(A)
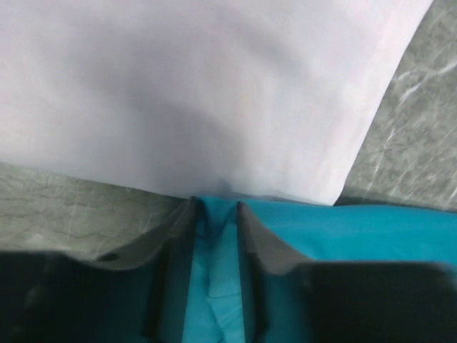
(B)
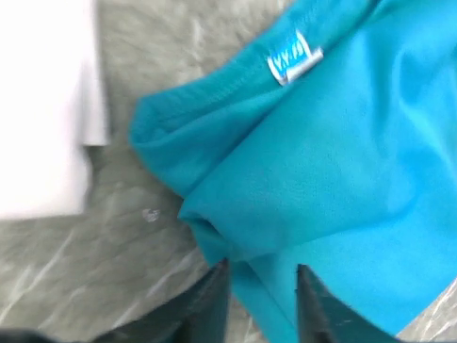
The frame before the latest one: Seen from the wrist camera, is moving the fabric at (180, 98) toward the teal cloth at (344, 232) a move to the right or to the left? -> Right
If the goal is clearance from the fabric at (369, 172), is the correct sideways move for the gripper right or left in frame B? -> Left
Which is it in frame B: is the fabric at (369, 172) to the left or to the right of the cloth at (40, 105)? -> Right
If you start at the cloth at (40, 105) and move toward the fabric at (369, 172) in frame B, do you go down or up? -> Down
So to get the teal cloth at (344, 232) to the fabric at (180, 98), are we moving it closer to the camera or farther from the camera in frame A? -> Closer
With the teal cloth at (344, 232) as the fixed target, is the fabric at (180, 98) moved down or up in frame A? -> Down
